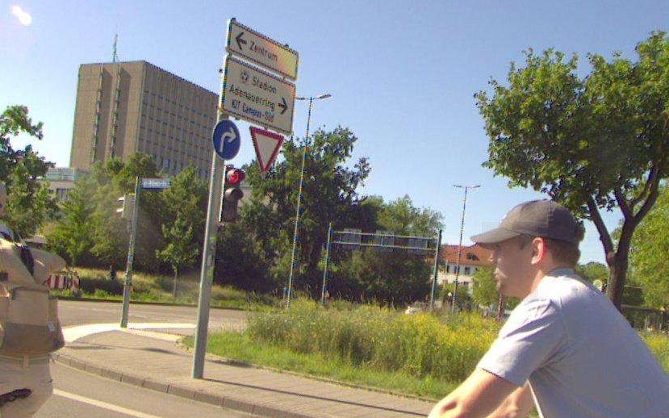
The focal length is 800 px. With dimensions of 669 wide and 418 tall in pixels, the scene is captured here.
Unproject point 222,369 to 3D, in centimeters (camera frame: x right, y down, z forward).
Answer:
(-194, 265, 1341)

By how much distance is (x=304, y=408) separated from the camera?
409 inches

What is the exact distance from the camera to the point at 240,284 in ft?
257

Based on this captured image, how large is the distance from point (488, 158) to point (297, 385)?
1652 centimetres

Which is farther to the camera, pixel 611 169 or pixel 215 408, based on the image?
pixel 611 169

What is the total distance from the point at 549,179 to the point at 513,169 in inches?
48.6

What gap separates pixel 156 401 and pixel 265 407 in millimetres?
1428

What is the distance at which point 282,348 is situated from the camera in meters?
15.7

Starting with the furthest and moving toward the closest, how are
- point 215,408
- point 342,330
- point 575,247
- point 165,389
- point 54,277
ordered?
point 342,330 → point 165,389 → point 215,408 → point 54,277 → point 575,247

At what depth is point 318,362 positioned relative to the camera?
47.1 ft

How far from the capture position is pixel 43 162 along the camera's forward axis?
53241 mm

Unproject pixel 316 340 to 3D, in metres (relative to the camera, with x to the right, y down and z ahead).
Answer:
(-0.36, 2.44, 15.17)

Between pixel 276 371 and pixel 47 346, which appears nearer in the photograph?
pixel 47 346

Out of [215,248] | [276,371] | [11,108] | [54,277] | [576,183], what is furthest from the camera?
[215,248]

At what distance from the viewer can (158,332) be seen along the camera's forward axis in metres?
18.7

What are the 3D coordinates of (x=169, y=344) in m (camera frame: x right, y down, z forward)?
(-3.48, 2.75, 16.39)

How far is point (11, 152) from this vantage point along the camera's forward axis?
54313mm

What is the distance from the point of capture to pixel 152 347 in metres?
15.6

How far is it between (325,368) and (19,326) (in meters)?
11.2

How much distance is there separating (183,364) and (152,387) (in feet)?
7.71

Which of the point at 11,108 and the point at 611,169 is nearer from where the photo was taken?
the point at 611,169

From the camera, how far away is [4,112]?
179ft

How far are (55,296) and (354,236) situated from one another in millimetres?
71290
